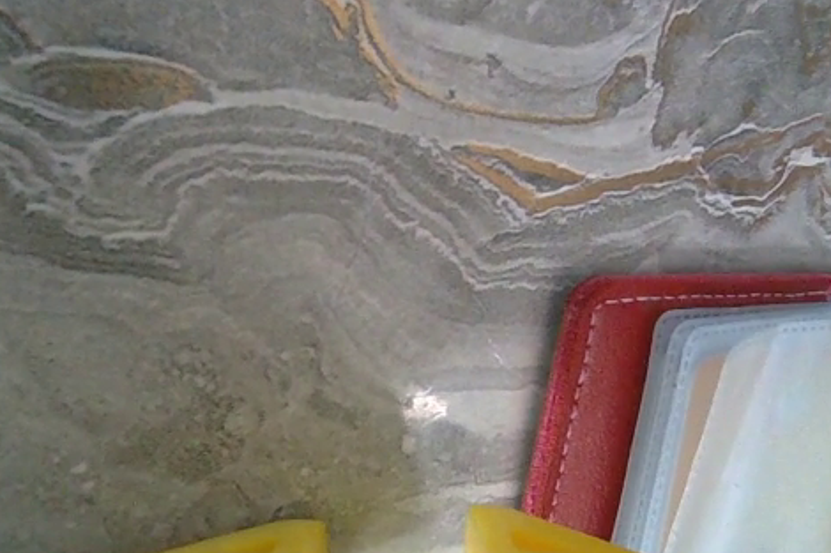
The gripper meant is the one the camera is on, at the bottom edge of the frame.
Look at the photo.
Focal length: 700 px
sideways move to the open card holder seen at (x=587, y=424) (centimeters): 2.8 right
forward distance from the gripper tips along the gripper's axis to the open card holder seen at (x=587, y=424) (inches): 0.5
